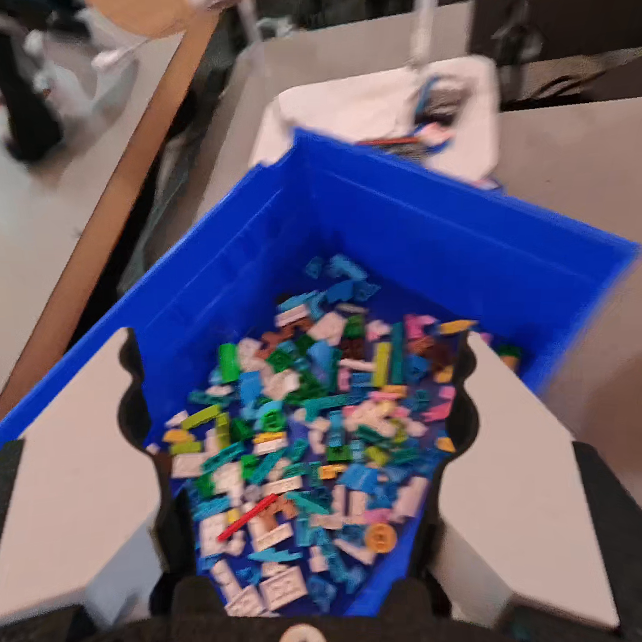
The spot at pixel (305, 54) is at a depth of 52.1 centimeters.
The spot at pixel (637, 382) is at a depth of 25.8 centimeters.
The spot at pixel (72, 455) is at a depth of 7.6 centimeters.
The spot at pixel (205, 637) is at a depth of 4.6 centimeters.
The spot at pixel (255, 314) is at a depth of 33.1 centimeters.
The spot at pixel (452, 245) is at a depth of 26.2 centimeters.
